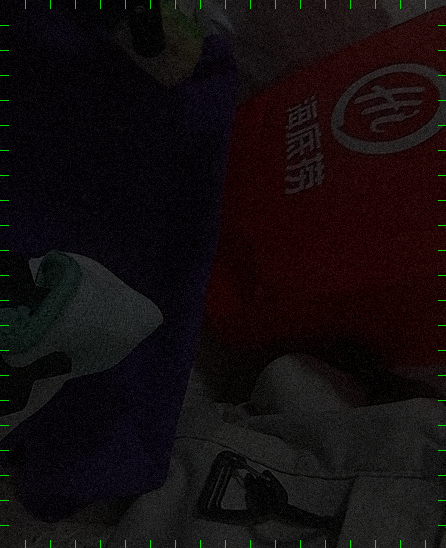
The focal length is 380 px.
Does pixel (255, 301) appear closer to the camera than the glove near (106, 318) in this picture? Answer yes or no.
no
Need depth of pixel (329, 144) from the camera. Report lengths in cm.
22
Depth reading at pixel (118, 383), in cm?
18
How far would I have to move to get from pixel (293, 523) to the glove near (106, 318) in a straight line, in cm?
12
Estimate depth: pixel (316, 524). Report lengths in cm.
13
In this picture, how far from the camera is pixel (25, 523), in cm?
14
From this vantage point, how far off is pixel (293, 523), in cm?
13
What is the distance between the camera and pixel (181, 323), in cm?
20
